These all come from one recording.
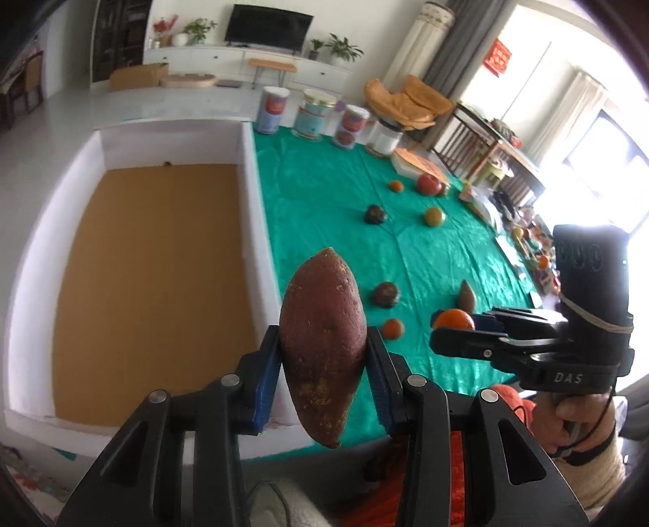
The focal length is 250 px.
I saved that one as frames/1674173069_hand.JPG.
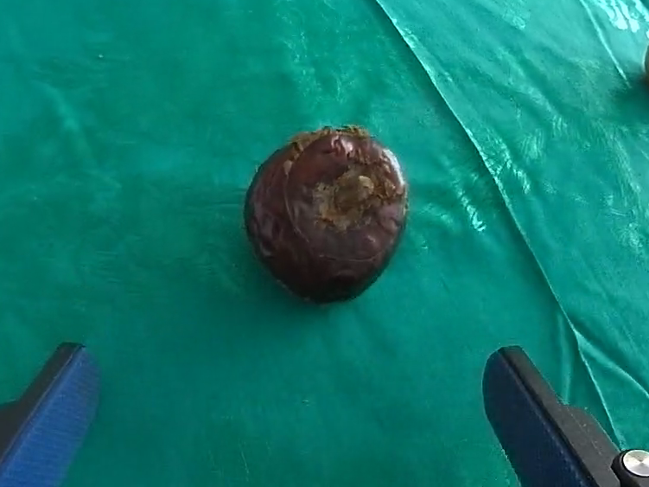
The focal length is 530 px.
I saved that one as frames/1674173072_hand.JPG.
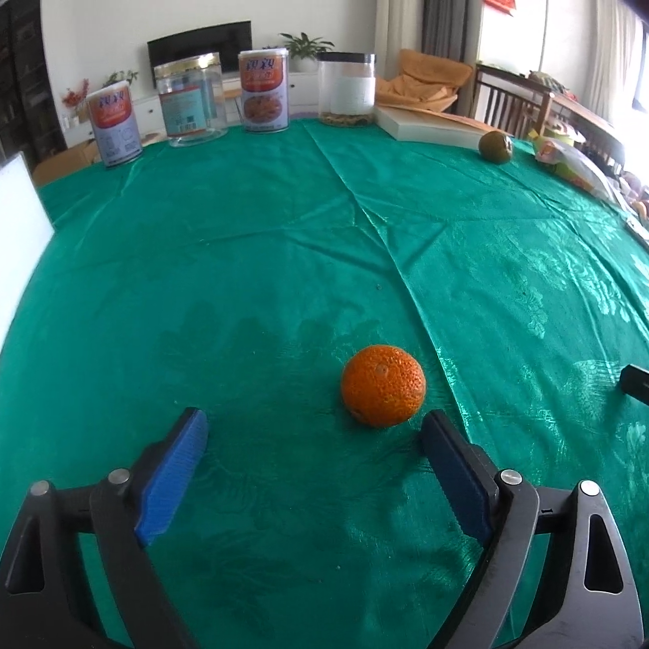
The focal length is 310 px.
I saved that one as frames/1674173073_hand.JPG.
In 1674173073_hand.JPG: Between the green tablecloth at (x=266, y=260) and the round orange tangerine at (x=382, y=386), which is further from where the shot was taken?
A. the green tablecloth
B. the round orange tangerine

A

